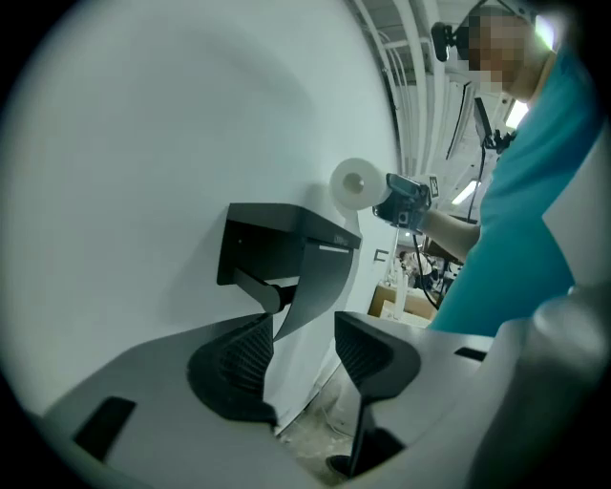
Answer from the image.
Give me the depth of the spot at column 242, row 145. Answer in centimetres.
Roughly 13.4 centimetres

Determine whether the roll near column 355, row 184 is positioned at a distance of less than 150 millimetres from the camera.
No

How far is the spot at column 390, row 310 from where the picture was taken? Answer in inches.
Roughly 63.5 inches

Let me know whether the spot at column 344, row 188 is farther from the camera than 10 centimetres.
Yes

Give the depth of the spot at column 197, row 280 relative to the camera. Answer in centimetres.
Roughly 12.5 centimetres

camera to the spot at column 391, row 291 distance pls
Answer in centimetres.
Roughly 173.4 centimetres

